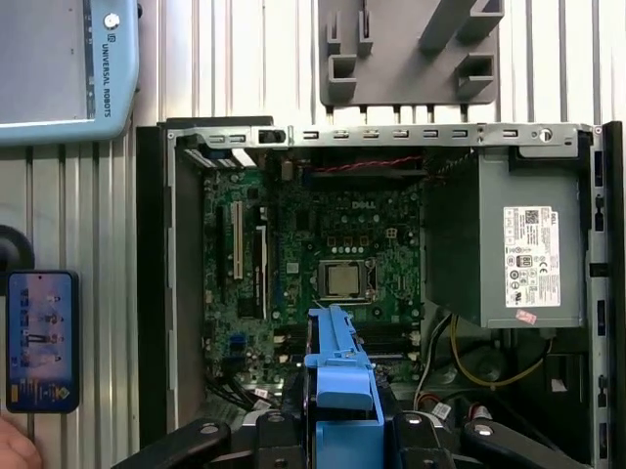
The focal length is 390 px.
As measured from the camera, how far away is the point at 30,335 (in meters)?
0.442

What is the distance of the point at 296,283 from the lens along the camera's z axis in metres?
0.436

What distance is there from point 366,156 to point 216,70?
10.33 inches

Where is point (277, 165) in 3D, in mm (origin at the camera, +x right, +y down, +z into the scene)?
(-38, -78, 411)

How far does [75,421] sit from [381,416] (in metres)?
0.480

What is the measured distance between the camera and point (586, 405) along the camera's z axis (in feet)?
0.968

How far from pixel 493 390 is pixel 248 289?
0.295m

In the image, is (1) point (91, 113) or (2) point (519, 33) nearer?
(1) point (91, 113)

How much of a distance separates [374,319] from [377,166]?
0.673 feet

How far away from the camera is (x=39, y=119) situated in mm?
429

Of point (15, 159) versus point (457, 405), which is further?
point (15, 159)

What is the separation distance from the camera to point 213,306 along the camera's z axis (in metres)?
0.435

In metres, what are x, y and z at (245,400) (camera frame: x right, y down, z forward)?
(-0.067, 0.158, 0.377)

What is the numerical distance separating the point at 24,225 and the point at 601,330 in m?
0.590

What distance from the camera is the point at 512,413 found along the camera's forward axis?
0.390m

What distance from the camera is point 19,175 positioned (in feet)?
1.499

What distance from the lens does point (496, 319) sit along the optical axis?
0.295 metres

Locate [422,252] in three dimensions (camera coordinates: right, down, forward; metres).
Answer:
(0.125, 0.016, 0.444)

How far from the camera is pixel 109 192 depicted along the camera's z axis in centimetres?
45.5

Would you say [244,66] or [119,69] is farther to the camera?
[244,66]

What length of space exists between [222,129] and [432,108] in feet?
0.918
